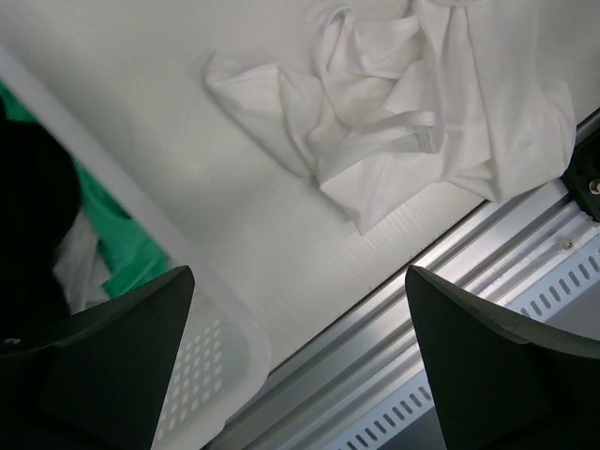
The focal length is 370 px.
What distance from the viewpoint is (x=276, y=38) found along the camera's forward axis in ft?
0.932

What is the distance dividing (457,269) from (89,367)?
309 millimetres

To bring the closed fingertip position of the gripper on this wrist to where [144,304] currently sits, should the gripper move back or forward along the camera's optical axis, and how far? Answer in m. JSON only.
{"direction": "back", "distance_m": 0.044}

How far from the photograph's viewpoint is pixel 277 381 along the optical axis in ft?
1.105

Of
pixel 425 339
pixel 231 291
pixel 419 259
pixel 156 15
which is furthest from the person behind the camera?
pixel 419 259

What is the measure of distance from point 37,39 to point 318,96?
0.216m

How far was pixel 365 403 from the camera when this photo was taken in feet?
1.137

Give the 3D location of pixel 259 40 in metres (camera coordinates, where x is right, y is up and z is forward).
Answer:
(-0.033, 0.148, 0.284)

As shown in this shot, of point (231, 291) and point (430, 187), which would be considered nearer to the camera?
point (231, 291)

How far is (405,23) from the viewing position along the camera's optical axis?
274mm

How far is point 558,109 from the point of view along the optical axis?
28.4 centimetres

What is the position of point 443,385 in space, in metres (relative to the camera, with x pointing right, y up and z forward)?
(0.043, -0.047, 0.112)

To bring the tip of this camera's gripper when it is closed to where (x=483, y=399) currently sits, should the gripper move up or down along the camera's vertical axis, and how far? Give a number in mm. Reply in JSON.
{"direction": "down", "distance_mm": 23}

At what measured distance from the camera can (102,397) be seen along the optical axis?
84 millimetres

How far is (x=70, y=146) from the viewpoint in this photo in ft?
0.629

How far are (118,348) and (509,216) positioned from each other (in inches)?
12.89

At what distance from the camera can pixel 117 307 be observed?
0.099 m

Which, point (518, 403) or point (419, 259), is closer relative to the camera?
point (518, 403)

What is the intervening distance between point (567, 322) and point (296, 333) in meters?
0.257

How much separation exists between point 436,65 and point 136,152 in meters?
0.251

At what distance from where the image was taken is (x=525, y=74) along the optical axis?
27.5 cm

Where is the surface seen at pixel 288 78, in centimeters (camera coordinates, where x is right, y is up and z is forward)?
(-1.0, 11.1, 26.8)

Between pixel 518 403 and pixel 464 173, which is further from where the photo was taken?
pixel 464 173

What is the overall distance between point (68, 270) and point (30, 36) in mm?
189

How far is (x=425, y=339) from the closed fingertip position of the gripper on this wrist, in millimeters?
54

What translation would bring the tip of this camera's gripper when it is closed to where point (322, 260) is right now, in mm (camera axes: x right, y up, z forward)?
(19, -8, 171)

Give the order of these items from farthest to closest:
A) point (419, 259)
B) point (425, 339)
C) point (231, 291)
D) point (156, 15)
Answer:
1. point (419, 259)
2. point (156, 15)
3. point (231, 291)
4. point (425, 339)
